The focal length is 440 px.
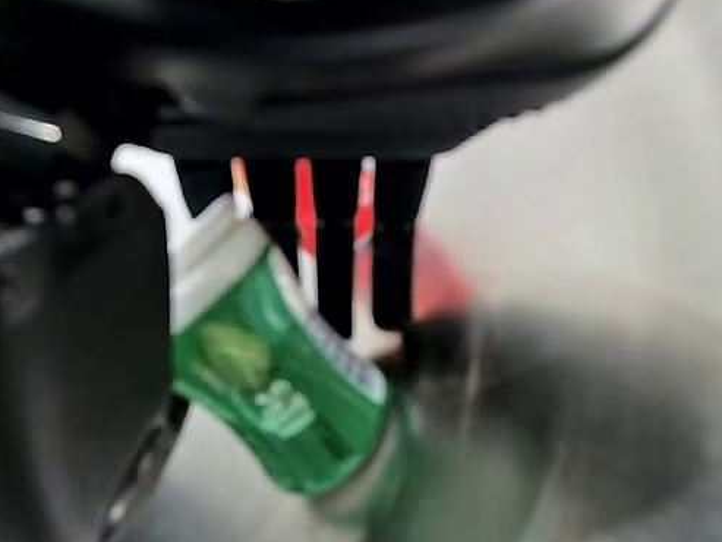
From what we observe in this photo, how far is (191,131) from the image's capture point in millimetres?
71

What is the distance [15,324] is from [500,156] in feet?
0.48

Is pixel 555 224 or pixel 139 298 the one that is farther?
pixel 555 224

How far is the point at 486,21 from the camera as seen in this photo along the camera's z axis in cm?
5.7

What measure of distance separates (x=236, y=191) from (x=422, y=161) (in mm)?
48

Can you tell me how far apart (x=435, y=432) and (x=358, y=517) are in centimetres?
2.1

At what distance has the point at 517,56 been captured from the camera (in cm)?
6.1

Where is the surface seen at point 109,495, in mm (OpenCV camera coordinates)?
(-47, 42, 80)

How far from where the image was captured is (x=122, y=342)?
72 mm

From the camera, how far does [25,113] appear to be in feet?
0.20

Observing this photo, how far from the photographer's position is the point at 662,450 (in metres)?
0.07

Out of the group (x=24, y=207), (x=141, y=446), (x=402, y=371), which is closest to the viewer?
(x=24, y=207)

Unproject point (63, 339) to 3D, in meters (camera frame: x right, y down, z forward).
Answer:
(-0.044, 0.010, 0.062)

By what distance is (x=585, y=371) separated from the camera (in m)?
0.08

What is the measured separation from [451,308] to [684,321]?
64 millimetres

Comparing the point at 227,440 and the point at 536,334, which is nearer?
the point at 536,334

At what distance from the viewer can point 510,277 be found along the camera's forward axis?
0.430 feet

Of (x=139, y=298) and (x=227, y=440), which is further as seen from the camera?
(x=227, y=440)

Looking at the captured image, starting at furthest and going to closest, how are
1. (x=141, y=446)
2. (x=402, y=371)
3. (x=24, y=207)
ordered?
1. (x=402, y=371)
2. (x=141, y=446)
3. (x=24, y=207)

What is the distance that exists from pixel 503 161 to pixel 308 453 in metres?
0.12

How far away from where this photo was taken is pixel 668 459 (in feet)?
0.21

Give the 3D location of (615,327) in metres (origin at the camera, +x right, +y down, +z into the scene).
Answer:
(0.043, 0.009, 0.079)

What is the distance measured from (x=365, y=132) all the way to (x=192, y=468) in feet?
0.39
